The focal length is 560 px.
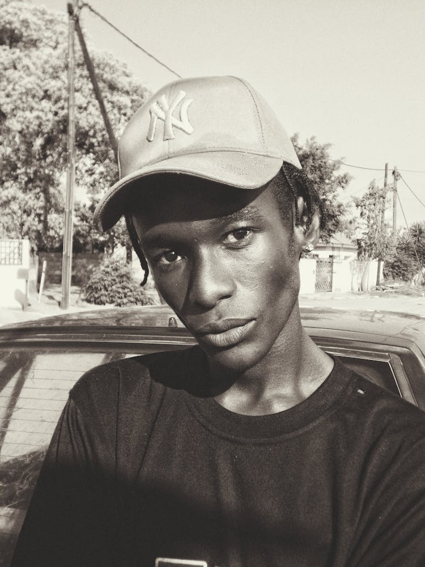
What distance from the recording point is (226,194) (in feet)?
3.63

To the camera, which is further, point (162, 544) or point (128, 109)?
point (128, 109)

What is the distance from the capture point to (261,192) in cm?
113

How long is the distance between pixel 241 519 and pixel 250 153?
2.31ft

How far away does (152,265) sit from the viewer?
1218 millimetres

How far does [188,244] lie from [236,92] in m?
0.33

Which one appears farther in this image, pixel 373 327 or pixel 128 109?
pixel 128 109

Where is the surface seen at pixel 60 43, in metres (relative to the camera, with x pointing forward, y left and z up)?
(17.41, 4.77, 7.51)

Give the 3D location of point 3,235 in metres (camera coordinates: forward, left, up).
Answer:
(18.31, 6.91, 1.58)

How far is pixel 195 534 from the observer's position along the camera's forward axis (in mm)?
1061

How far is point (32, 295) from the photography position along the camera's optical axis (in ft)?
54.5

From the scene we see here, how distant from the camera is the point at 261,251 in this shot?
1.12m

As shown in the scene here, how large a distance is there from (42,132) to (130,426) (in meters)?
17.2

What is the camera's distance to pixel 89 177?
18.4 m

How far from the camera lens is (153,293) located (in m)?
18.7

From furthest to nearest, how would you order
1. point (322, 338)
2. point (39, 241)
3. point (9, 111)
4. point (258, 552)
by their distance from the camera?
point (39, 241)
point (9, 111)
point (322, 338)
point (258, 552)

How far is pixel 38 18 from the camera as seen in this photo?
17.2 metres

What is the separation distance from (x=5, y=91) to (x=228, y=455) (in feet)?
57.7

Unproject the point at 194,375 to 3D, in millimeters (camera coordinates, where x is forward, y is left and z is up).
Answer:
(1307, 42, -215)

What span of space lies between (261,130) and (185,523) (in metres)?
0.79

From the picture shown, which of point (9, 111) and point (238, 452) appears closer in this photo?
point (238, 452)

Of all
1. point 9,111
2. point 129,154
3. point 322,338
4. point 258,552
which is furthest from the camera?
point 9,111

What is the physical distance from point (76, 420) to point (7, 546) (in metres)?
0.97
